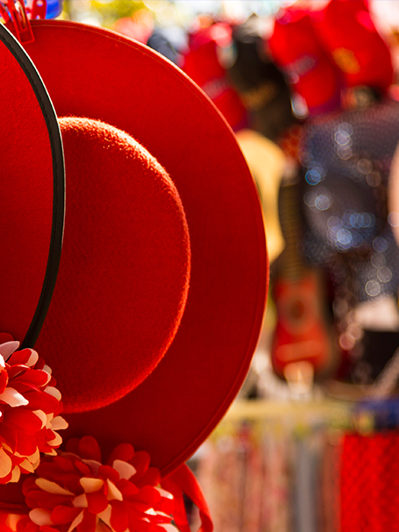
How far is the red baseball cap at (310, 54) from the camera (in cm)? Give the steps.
Edge pixels: (281, 13), (332, 111)
Real span ≈ 19.1 cm
Apparent span = sqrt((332 - 281)^2 + (111 - 13)^2) = 110 px
Focal length ≈ 2260 px
Depth = focal length * real span / apparent span = 2260 * 19.1 / 110 = 392.4 cm
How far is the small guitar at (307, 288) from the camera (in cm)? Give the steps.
Edge pixels: (292, 174), (291, 379)
Real span ≈ 38.1 cm
Apparent span = sqrt((292 - 291)^2 + (379 - 174)^2) = 205 px
Depth = focal length * real span / apparent span = 2260 * 38.1 / 205 = 420.0 cm
